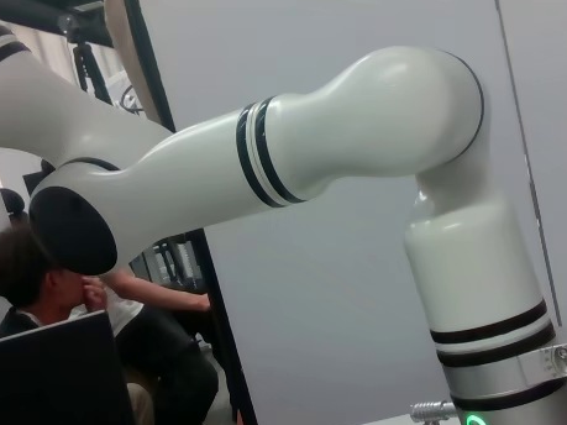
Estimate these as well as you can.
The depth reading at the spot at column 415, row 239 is 40 cm.
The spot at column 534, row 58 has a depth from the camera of 86 cm.
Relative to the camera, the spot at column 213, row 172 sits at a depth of 42 cm.
